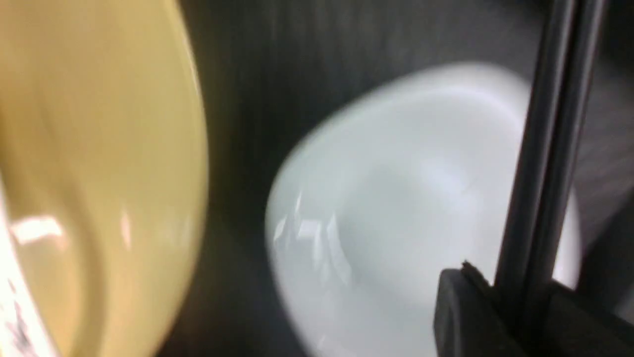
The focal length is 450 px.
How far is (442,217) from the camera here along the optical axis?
0.738 feet

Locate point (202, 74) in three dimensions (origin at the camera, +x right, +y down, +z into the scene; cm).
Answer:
(-5.8, -5.2, 20.9)

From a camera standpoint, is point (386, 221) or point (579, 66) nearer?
point (579, 66)

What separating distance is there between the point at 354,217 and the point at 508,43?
4.26 inches

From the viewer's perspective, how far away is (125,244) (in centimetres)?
21.4

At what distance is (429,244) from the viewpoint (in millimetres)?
228

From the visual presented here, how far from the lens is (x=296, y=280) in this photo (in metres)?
0.220

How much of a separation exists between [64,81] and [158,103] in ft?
0.141

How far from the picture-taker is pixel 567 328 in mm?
89

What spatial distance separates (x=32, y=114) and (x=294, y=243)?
0.135m

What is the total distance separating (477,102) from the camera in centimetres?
21.0

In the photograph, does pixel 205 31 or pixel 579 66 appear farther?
pixel 205 31

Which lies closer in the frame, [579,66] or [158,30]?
[579,66]

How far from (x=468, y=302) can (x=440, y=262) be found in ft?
0.468

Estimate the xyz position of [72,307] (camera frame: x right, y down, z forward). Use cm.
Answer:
(-12.4, 5.9, 22.0)

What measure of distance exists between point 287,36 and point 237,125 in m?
0.047

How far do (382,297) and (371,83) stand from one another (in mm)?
108

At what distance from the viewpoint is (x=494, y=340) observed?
0.256ft

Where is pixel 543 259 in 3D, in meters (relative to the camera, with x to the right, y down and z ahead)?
(0.045, 0.015, 0.094)

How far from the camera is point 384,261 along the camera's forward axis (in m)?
0.230

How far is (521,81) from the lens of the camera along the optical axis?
0.211 m
